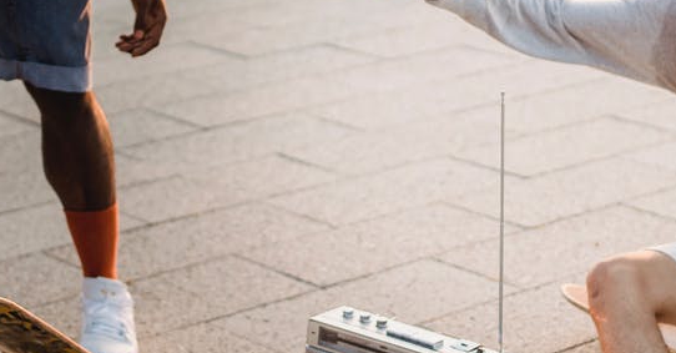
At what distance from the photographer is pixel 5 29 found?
3444 millimetres

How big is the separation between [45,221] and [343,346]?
1.76 m

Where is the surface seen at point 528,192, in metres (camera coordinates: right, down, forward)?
(0.58, 0.05, 4.76)

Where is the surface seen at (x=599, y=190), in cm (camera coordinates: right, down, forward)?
(80, 4, 474)

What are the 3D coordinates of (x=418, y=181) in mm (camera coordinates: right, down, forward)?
(251, 16, 4874)

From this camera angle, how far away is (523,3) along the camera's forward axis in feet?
11.2

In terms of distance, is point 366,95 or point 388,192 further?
point 366,95

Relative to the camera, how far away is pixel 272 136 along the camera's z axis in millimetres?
5333

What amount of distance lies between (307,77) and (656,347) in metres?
3.17

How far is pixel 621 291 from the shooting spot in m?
3.11

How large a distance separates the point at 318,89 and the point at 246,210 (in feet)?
4.30

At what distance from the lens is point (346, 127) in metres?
5.42

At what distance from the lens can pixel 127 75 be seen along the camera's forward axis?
6100 mm

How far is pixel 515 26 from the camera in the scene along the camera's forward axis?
135 inches

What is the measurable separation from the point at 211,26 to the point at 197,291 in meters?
2.88

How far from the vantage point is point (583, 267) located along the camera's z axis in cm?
415

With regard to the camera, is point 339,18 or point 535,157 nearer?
point 535,157

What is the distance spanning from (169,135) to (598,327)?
2.55 m

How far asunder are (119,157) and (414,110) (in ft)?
3.61

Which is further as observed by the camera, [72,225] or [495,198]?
[495,198]

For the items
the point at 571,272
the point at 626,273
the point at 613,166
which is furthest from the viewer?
the point at 613,166

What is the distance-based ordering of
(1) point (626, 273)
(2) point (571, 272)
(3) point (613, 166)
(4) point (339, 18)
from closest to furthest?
(1) point (626, 273) < (2) point (571, 272) < (3) point (613, 166) < (4) point (339, 18)

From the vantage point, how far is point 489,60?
6245 millimetres
